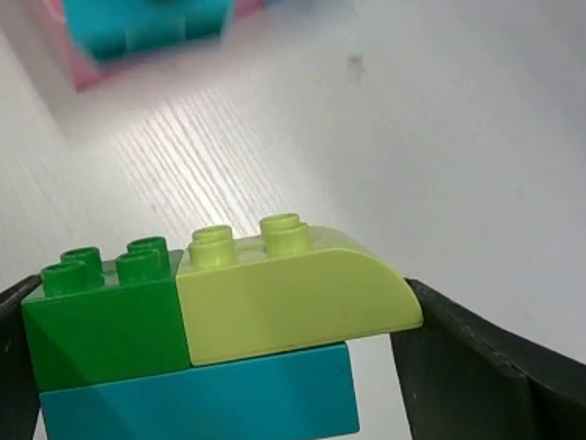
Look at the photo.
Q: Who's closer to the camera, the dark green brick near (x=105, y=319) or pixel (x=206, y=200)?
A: The dark green brick near (x=105, y=319)
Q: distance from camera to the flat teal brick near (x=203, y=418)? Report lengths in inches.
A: ~4.8 inches
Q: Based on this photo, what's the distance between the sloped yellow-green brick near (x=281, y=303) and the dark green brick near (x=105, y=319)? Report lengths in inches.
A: ~1.4 inches
